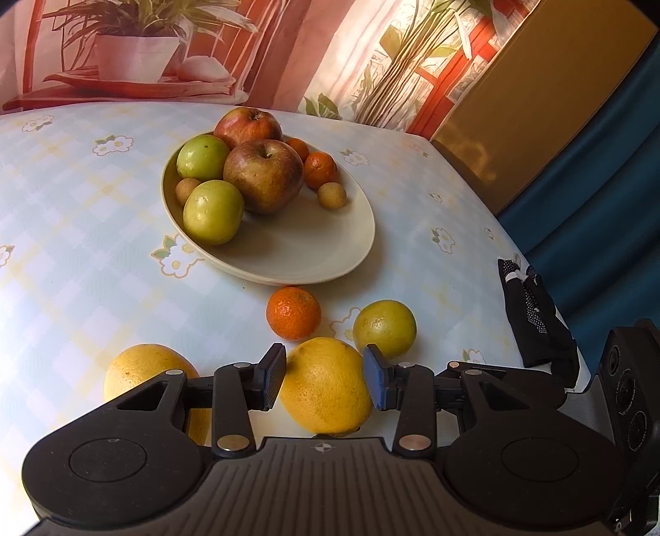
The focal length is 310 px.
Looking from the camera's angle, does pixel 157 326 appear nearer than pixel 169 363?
No

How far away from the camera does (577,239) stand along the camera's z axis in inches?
21.76

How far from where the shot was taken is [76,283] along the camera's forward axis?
0.540 ft

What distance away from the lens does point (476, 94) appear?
0.605 m

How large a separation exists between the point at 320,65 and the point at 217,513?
2.016 ft

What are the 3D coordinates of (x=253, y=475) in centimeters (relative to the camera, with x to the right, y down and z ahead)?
(-1.3, 3.8, 4.9)

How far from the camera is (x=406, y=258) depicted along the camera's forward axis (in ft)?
1.064

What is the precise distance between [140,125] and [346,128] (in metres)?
0.315

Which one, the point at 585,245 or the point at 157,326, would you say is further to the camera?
the point at 585,245

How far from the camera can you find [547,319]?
13.69 inches

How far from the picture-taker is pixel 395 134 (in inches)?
21.15

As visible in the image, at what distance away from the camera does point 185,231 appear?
198 mm

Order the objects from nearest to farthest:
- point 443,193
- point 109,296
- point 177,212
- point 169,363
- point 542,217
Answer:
point 169,363
point 109,296
point 177,212
point 443,193
point 542,217

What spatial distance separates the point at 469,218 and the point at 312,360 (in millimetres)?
410

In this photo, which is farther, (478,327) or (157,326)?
(478,327)

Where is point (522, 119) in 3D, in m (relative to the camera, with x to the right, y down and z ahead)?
(0.519, -0.413, 0.603)

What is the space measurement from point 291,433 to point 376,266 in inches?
7.02

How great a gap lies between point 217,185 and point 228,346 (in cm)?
11.0

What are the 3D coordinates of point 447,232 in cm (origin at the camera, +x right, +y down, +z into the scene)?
(17.0, -6.1, 39.6)

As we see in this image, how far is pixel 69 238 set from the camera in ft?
0.579

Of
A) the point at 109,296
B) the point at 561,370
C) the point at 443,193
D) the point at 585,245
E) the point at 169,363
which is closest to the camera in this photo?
the point at 169,363

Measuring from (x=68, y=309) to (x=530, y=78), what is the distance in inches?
36.53

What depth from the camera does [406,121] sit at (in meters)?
0.651
